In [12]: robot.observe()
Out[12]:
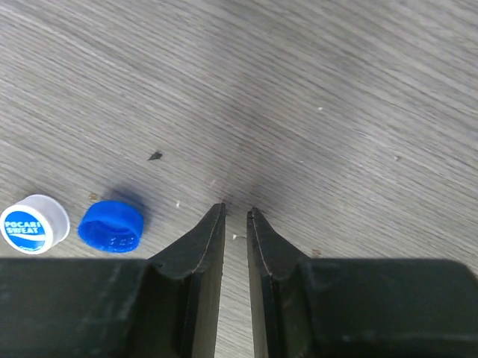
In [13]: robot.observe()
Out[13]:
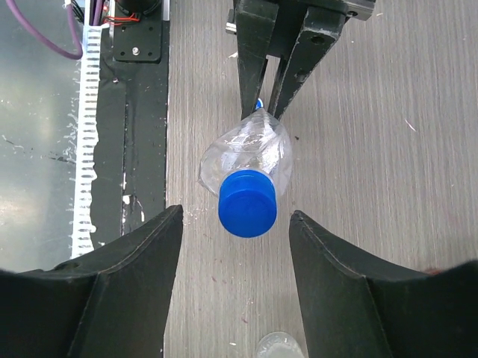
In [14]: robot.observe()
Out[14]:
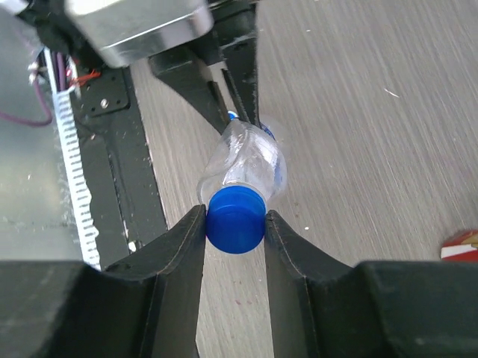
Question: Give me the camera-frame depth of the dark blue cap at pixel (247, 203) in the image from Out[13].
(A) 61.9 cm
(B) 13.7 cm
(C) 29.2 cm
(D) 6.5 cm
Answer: B

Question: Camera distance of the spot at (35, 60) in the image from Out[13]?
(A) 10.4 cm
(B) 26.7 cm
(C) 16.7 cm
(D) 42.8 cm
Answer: D

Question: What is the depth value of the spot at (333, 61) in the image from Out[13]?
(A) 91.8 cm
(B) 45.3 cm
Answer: B

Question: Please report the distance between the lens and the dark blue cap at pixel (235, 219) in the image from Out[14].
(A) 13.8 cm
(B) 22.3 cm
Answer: A

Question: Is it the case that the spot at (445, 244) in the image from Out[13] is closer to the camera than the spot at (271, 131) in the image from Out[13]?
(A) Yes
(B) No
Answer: B

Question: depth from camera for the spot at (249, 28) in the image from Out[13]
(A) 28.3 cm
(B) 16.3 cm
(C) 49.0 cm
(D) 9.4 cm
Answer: B

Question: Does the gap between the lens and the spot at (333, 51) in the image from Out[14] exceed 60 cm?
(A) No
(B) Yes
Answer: A

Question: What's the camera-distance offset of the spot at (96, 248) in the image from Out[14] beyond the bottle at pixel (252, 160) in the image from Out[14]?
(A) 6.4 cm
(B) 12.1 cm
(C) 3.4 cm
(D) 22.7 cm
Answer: D

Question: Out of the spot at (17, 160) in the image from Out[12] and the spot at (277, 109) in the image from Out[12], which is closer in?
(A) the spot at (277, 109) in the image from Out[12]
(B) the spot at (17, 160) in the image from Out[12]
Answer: A

